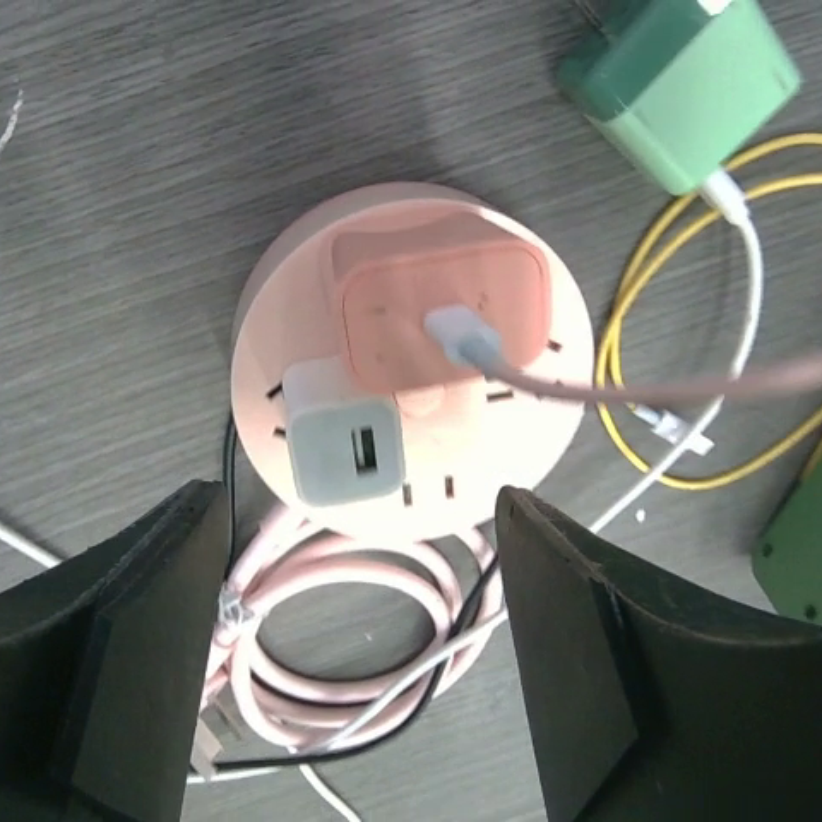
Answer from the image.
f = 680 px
Scanning the gripper left-to-right across the camera view, does it line up with the green adapter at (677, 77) after or before crossing where it is now? After
If this photo were mirrored left-to-right, would the green adapter appear on the right or left of the white plug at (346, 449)? Left
Trimming the image from the bottom edge upward, which of the green adapter or the white plug stays visible longer? The green adapter
